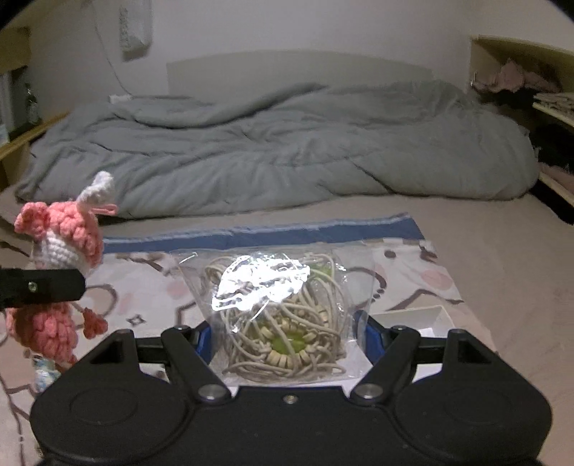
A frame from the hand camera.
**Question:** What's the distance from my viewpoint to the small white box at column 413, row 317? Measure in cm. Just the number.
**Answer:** 34.3

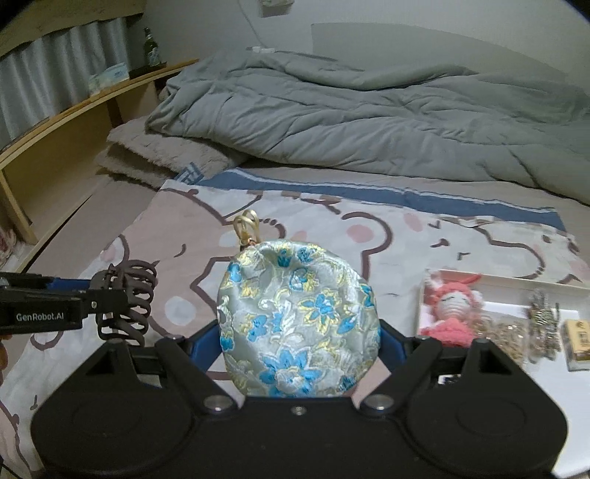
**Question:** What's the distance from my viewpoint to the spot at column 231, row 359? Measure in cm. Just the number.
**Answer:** 11.1

